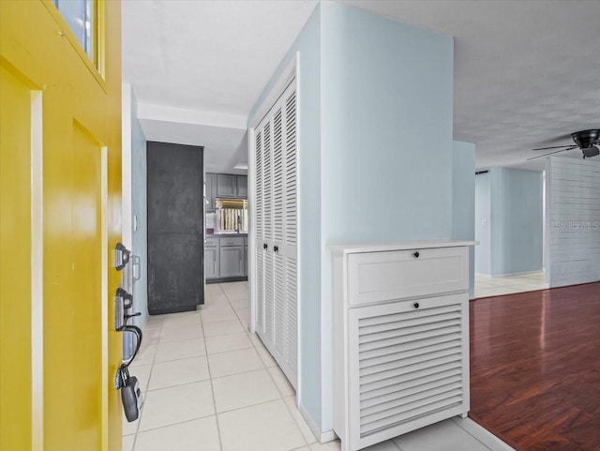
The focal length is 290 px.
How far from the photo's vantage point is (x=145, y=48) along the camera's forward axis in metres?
2.10

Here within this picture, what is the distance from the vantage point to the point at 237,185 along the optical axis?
648cm

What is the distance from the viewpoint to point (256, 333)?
3.25 m

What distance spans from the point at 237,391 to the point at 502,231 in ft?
22.4

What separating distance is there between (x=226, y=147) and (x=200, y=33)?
7.62ft

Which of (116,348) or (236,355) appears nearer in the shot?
(116,348)

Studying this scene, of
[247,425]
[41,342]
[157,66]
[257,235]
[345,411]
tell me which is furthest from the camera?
[257,235]

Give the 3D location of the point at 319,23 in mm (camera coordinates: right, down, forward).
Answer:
(107, -1117, 1627)

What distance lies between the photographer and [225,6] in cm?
168

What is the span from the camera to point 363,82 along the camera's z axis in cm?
169

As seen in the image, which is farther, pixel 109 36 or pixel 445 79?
pixel 445 79

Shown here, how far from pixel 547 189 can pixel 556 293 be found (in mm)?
1976

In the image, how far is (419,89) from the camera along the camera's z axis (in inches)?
72.5

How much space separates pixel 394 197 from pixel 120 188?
1.42 m

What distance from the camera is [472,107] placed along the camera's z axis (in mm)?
3285

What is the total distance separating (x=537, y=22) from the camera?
1834mm

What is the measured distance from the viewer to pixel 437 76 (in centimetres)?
189

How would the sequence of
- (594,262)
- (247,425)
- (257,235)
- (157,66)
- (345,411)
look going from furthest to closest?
1. (594,262)
2. (257,235)
3. (157,66)
4. (247,425)
5. (345,411)

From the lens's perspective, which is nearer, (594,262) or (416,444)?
(416,444)

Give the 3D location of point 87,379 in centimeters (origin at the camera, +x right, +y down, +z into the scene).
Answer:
(-50, 36, 69)

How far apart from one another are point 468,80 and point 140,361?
388 centimetres

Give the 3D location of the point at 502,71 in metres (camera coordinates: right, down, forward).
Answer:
(1.71, -1.30, 2.47)

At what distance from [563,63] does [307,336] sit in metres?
2.90
